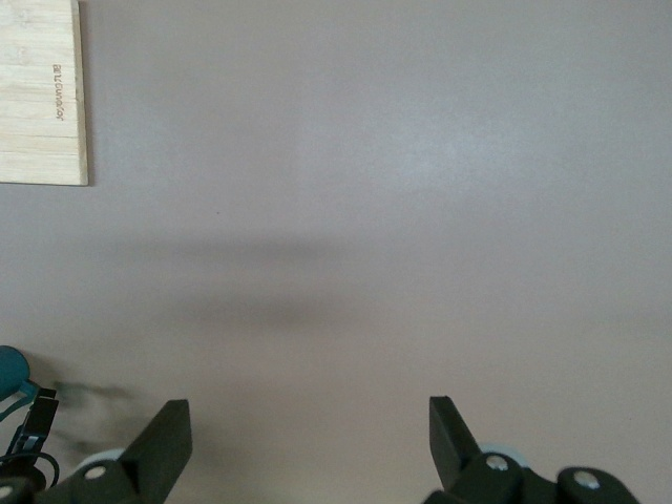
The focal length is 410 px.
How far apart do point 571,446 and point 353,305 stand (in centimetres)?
37.9

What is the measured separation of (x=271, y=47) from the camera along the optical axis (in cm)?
52.5

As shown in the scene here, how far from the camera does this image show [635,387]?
0.563 metres

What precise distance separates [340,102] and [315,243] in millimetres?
189

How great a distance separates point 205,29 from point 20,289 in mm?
460

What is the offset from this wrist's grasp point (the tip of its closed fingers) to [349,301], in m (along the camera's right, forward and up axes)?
(0.025, 0.405, -0.008)

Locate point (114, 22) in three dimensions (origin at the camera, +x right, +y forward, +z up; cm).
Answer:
(-29.6, 53.2, 30.6)

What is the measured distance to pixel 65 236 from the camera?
579 millimetres

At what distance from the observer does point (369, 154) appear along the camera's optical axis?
53.8 cm

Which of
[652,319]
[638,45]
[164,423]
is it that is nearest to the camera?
[164,423]

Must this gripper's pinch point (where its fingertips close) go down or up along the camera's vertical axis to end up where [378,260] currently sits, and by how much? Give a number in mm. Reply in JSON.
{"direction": "up", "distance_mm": 50}

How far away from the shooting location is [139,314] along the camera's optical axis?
1.937 feet

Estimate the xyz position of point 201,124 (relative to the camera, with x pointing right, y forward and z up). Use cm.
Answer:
(-18.5, 54.5, 17.4)

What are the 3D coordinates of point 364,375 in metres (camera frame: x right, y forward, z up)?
(0.038, 0.584, -0.175)

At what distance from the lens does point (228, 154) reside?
0.549 meters

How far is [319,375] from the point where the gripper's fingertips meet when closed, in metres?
0.440

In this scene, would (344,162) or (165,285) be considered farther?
(165,285)

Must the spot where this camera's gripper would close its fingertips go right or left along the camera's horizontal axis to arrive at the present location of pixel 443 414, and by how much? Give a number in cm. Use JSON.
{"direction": "right", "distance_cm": 4.5}

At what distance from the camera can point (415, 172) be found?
538mm

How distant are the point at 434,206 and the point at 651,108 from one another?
0.294 meters

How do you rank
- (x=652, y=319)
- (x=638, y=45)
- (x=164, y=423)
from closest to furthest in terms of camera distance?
(x=164, y=423) → (x=638, y=45) → (x=652, y=319)

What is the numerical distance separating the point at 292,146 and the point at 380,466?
0.483 meters

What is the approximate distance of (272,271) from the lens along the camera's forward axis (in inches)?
22.40

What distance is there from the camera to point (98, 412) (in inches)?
24.35

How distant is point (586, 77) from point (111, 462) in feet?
2.011

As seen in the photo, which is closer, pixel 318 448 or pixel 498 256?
pixel 498 256

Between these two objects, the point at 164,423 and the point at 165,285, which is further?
the point at 165,285
